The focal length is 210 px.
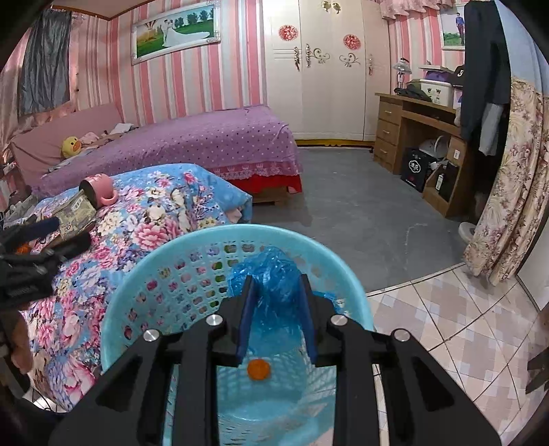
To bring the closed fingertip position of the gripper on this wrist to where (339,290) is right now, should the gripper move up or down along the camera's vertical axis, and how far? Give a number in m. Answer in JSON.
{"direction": "down", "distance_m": 0.028}

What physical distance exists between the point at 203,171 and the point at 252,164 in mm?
561

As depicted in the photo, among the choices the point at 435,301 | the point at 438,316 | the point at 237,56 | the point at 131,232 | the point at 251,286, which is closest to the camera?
the point at 251,286

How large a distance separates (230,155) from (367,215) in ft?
2.740

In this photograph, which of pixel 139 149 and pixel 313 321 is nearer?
pixel 313 321

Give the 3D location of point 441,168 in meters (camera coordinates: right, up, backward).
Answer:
(1.239, 0.419, -1.173)

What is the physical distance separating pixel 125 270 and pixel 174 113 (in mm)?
3043

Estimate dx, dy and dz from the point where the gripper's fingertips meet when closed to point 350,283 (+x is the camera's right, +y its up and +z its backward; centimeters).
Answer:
(6.8, -1.6, -5.1)

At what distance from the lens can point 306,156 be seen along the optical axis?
2052 millimetres

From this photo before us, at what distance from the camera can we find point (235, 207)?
56.7 centimetres

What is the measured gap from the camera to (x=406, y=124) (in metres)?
1.406

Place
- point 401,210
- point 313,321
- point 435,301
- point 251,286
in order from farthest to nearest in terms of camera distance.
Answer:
point 401,210 > point 435,301 > point 251,286 > point 313,321

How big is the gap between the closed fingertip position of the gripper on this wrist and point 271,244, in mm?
127

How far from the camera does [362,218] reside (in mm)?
1140

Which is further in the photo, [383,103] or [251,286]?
[383,103]

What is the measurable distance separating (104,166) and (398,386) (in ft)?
4.566

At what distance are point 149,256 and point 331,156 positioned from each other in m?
2.107

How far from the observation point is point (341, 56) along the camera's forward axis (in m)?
1.757

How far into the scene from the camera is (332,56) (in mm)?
1760

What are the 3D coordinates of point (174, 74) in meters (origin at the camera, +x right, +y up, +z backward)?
(-1.386, 2.074, -2.106)

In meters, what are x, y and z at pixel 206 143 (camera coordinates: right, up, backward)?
(-0.339, 0.400, -0.948)

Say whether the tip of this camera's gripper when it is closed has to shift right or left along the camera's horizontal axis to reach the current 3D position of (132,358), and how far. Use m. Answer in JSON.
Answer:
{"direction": "left", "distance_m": 0.048}

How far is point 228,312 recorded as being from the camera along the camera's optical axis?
8.3cm

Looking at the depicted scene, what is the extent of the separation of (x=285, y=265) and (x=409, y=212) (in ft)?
4.475

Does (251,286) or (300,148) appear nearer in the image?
(251,286)

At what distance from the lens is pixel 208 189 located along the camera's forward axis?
449 mm

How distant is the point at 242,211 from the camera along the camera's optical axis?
0.608 m
